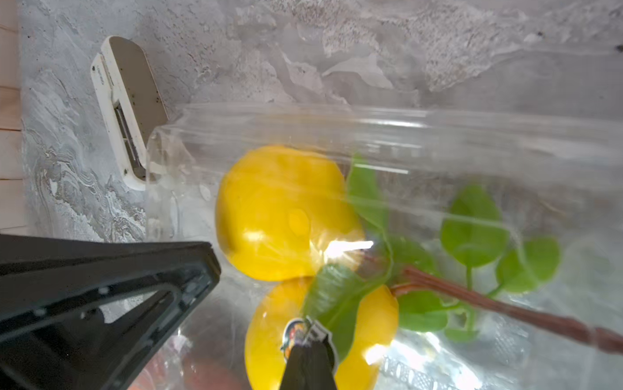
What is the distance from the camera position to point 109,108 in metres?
0.22

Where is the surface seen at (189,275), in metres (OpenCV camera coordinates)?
(-0.043, 0.026, 0.102)

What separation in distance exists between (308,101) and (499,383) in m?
0.15

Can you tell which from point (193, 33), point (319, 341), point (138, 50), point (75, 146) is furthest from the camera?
point (75, 146)

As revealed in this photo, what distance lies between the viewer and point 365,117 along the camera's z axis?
5.78 inches

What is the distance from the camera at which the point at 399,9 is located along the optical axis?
0.443ft

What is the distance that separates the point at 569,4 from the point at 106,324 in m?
0.20

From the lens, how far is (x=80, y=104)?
0.30 meters

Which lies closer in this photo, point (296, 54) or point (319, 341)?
point (319, 341)

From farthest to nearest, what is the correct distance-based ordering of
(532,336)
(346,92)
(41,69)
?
(41,69), (346,92), (532,336)

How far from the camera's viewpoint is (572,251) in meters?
0.11

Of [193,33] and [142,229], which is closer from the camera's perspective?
[193,33]

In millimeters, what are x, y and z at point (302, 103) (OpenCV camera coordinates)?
(-5, -48, 166)

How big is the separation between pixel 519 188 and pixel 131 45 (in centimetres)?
26.8

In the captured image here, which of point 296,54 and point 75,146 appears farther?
point 75,146

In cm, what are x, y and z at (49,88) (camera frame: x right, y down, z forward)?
(-30.3, -11.5, 33.7)

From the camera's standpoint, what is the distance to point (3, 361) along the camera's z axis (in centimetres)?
8.2

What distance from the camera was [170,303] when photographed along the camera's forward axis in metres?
0.10

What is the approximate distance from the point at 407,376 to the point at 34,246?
162 mm

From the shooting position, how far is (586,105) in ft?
0.35

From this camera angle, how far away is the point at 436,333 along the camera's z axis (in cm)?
13.8

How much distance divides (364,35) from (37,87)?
0.42 m

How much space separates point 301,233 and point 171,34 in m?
0.20
